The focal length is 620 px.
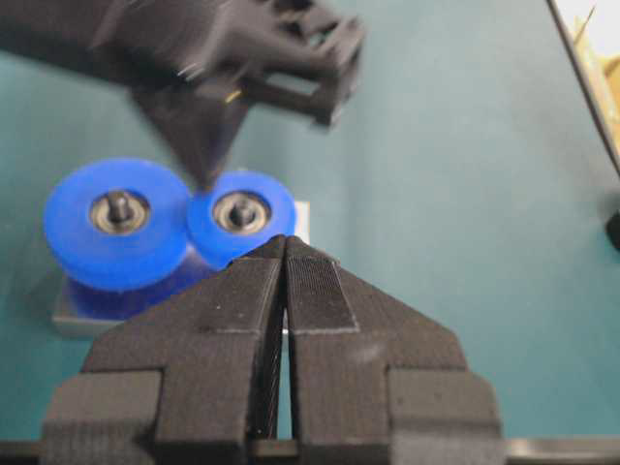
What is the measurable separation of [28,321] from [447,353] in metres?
0.342

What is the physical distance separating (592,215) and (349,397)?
459 millimetres

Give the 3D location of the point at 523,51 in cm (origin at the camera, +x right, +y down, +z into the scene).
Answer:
(22.0, -17.3, 60.0)

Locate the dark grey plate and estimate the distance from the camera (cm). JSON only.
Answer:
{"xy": [73, 314], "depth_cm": 35.1}

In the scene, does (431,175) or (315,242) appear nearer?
(315,242)

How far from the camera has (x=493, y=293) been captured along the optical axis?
1.382 ft

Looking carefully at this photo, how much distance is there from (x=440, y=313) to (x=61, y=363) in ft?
0.779

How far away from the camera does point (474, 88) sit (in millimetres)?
555

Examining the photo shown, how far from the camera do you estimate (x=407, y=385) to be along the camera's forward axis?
7.7cm

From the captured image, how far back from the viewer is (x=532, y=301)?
42.1 centimetres

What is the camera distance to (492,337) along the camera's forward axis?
40.0 cm

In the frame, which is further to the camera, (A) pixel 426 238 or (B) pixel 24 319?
(A) pixel 426 238

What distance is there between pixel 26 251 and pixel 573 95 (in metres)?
0.481

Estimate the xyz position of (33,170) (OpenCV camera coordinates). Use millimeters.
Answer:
(-190, -41, 440)

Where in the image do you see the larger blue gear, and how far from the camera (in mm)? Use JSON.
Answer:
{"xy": [117, 223], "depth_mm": 344}

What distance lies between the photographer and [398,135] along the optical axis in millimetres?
507

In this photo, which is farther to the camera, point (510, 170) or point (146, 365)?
point (510, 170)

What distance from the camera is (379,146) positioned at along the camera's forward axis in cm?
49.6

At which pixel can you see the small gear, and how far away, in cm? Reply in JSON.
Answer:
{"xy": [243, 216], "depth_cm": 34.4}

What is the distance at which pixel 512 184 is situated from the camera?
0.487 meters
